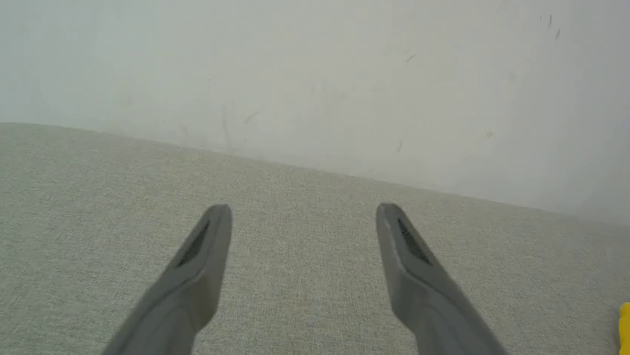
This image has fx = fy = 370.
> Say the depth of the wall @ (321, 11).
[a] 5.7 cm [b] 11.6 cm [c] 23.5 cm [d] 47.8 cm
d
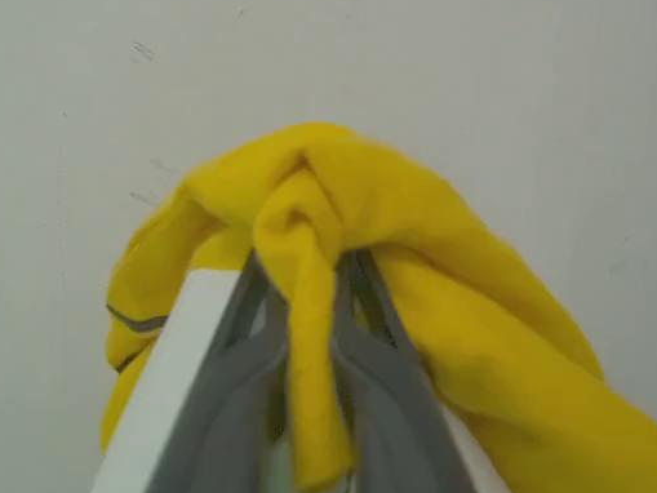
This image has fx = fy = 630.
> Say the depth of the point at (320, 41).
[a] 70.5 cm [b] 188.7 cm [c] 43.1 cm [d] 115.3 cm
c
